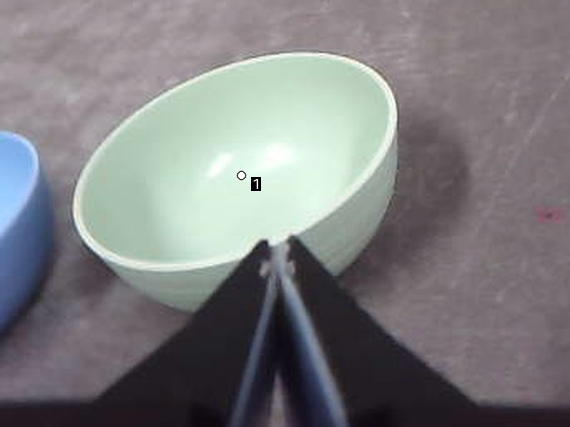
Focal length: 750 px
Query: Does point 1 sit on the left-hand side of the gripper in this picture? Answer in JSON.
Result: {"result": true}
